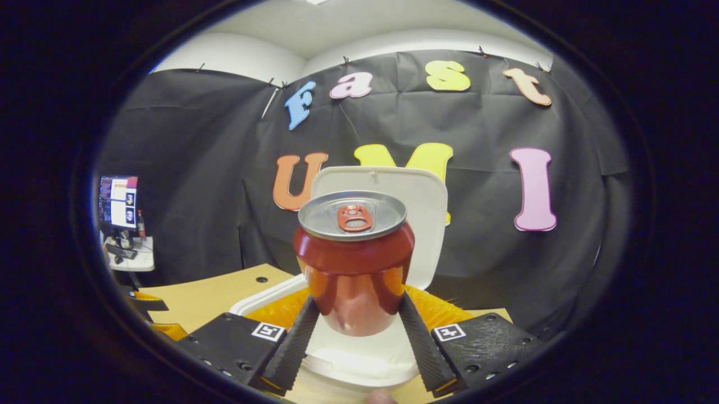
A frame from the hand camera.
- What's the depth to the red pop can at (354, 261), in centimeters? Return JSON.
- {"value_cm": 7.5}
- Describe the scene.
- A gripper with black and orange fingers holds a shiny metal can above a table, with an open white container around it. Behind it, colorful letters hang on a black curtain. A lit screen stands on a small table off to the left.
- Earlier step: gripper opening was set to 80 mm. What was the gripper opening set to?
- 80 mm
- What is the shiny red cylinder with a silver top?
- A drink can
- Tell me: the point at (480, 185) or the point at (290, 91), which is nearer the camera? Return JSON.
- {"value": "point at (480, 185)"}
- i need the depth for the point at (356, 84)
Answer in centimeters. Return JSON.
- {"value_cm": 66.1}
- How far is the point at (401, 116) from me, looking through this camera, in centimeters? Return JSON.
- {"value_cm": 57.8}
